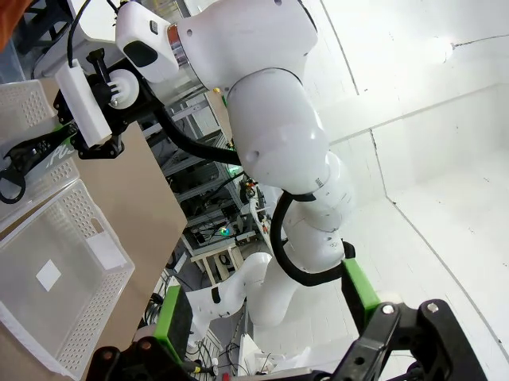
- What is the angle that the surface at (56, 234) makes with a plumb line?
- roughly 89 degrees
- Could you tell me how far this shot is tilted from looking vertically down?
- roughly 81 degrees
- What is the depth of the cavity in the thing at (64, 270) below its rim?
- roughly 6.8 cm
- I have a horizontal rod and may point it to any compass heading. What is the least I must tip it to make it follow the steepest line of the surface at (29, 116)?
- roughly 81 degrees
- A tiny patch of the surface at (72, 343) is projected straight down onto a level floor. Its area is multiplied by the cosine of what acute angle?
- roughly 84 degrees
